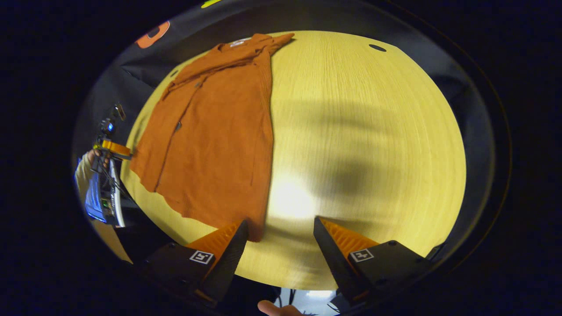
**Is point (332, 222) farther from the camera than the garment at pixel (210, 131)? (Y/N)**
N.

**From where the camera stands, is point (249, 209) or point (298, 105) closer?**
point (249, 209)

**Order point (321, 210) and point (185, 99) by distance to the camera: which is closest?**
point (321, 210)

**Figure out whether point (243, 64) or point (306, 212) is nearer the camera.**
point (306, 212)

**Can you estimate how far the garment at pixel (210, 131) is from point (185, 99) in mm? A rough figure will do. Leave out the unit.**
184

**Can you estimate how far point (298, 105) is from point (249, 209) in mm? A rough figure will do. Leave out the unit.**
167

